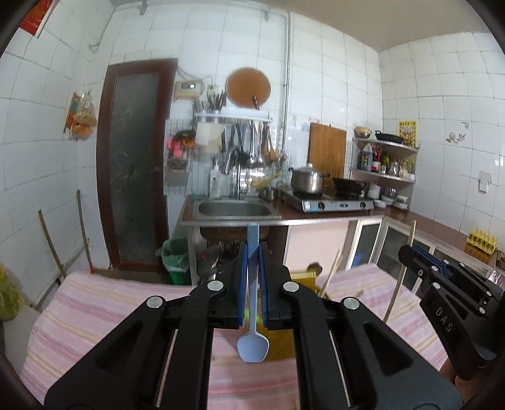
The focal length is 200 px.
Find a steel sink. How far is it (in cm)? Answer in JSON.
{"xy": [235, 210], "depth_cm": 122.5}
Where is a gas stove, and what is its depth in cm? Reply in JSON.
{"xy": [328, 203], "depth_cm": 125.6}
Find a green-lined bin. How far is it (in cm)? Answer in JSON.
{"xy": [177, 259], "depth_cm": 121.4}
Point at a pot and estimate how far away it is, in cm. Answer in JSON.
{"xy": [307, 180], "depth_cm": 128.9}
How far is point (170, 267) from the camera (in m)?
1.188
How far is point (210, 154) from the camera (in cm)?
145.1
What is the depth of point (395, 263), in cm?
125.0
